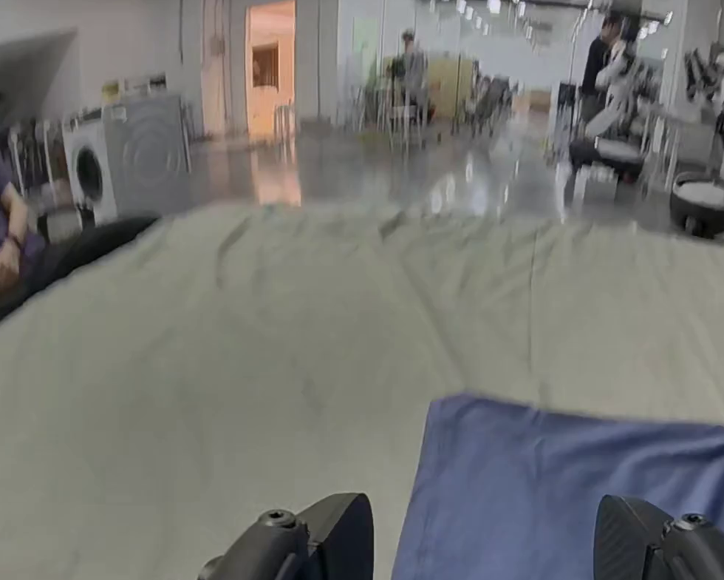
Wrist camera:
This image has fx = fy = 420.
how far is it the surface at (473,452) to the surface at (366,3)
Use cm. Number only. -> 793.5
Which is farther out, the surface at (453,163) or the surface at (473,452)? -> surface at (453,163)
How much farther into the scene does the surface at (403,74) lie than the surface at (162,578), in cm? Number only. -> 530.3
Could you estimate how far the surface at (304,460) is from the camera, in cm? Number only. -> 33.7
How far is the surface at (366,3) from where the picture was taken, in cm? Number only. -> 638.6
i need the depth for the surface at (193,575)
Use cm. Number only. -> 24.6
